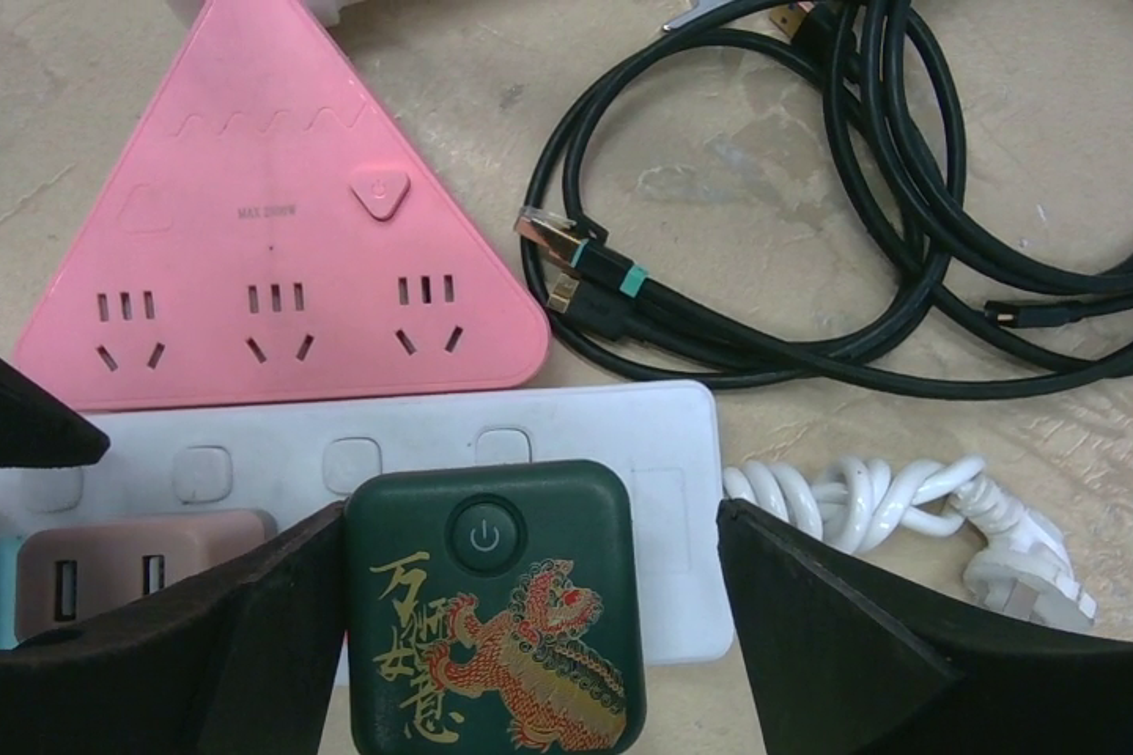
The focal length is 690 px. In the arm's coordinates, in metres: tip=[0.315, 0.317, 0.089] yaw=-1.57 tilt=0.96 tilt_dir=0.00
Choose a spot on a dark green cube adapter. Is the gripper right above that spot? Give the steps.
Dark green cube adapter: pixel (493, 596)
Where the gripper would land: (541, 508)
Error right in the picture ≈ -0.009 m
Error up in the picture ≈ -0.016 m
Picture right, in the arm's axes = (cos(yaw), sin(yaw)) = (cos(-1.57), sin(-1.57)) = (0.001, -1.000)
Picture up, in the arm's axes = (-sin(yaw), cos(yaw)) = (1.000, 0.001)
Move = error right · picture right + error up · picture up = -0.009 · (0.001, -1.000) + (-0.016) · (1.000, 0.001) = (-0.016, 0.009) m
Target = tip + move = (0.315, 0.317) + (-0.016, 0.009) = (0.299, 0.326) m
Distance to move = √((-0.016)² + 0.009²) = 0.018 m
Lined up (within 0.02 m)? 0.018 < 0.02, so yes
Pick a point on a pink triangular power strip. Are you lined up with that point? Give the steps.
Pink triangular power strip: pixel (284, 274)
Where the gripper would land: (541, 508)
Error right in the picture ≈ -0.072 m
Error up in the picture ≈ 0.062 m
Picture right, in the arm's axes = (cos(yaw), sin(yaw)) = (cos(-1.57), sin(-1.57)) = (0.001, -1.000)
Picture up, in the arm's axes = (-sin(yaw), cos(yaw)) = (1.000, 0.001)
Move = error right · picture right + error up · picture up = -0.072 · (0.001, -1.000) + 0.062 · (1.000, 0.001) = (0.062, 0.072) m
Target = tip + move = (0.315, 0.317) + (0.062, 0.072) = (0.377, 0.389) m
Distance to move = √(0.062² + 0.072²) = 0.095 m
Lined up (within 0.02 m)? 0.095 ≥ 0.02, so no
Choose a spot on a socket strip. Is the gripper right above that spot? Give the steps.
Socket strip: pixel (279, 460)
Where the gripper would land: (541, 508)
Error right in the picture ≈ -0.073 m
Error up in the picture ≈ 0.012 m
Picture right, in the arm's axes = (cos(yaw), sin(yaw)) = (cos(-1.57), sin(-1.57)) = (0.001, -1.000)
Picture up, in the arm's axes = (-sin(yaw), cos(yaw)) = (1.000, 0.001)
Move = error right · picture right + error up · picture up = -0.073 · (0.001, -1.000) + 0.012 · (1.000, 0.001) = (0.012, 0.073) m
Target = tip + move = (0.315, 0.317) + (0.012, 0.073) = (0.327, 0.390) m
Distance to move = √(0.012² + 0.073²) = 0.074 m
Lined up (within 0.02 m)? 0.074 ≥ 0.02, so no
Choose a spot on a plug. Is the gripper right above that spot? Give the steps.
Plug: pixel (93, 567)
Where the gripper would land: (541, 508)
Error right in the picture ≈ -0.094 m
Error up in the picture ≈ -0.012 m
Picture right, in the arm's axes = (cos(yaw), sin(yaw)) = (cos(-1.57), sin(-1.57)) = (0.001, -1.000)
Picture up, in the arm's axes = (-sin(yaw), cos(yaw)) = (1.000, 0.001)
Move = error right · picture right + error up · picture up = -0.094 · (0.001, -1.000) + (-0.012) · (1.000, 0.001) = (-0.012, 0.094) m
Target = tip + move = (0.315, 0.317) + (-0.012, 0.094) = (0.303, 0.411) m
Distance to move = √((-0.012)² + 0.094²) = 0.095 m
Lined up (within 0.02 m)? 0.095 ≥ 0.02, so no
